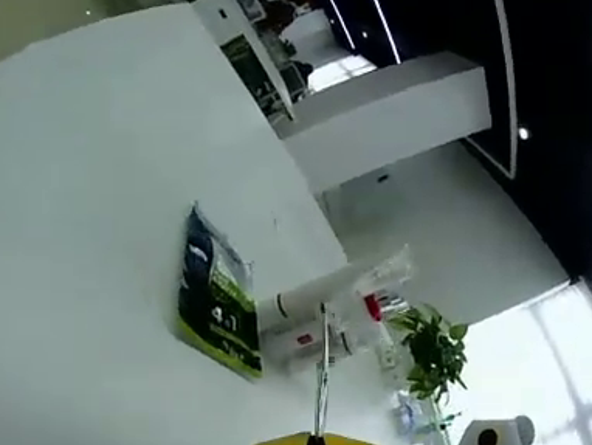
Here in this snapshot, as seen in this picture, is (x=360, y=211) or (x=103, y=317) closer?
(x=103, y=317)

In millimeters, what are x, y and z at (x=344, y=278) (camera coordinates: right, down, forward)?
(51, 58, 335)

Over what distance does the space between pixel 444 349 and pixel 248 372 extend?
40.39 inches

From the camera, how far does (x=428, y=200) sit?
132.26 inches

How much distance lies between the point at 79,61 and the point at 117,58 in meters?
0.076

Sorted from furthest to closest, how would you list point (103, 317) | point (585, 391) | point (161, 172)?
point (585, 391) → point (161, 172) → point (103, 317)

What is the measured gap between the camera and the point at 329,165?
299.8cm

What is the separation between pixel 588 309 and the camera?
194.7cm

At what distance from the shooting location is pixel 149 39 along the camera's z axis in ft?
1.335

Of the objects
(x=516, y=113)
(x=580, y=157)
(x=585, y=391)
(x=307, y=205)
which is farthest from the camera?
(x=516, y=113)

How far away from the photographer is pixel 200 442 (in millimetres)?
182

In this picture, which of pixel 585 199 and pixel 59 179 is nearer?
pixel 59 179

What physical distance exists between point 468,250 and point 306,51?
481.9 centimetres

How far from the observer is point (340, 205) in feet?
12.401

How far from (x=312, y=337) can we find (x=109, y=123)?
11.42 inches

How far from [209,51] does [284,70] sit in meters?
3.673

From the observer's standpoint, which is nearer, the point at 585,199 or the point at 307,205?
the point at 307,205

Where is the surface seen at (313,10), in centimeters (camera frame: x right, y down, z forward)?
(28.6, -435.5, 562.5)

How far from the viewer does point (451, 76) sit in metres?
2.497

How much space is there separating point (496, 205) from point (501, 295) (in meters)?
1.066

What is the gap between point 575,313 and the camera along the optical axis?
1.988 meters

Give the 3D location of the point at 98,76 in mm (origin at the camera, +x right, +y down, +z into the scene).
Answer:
(-191, -152, 257)

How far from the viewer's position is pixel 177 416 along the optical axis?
0.585 ft
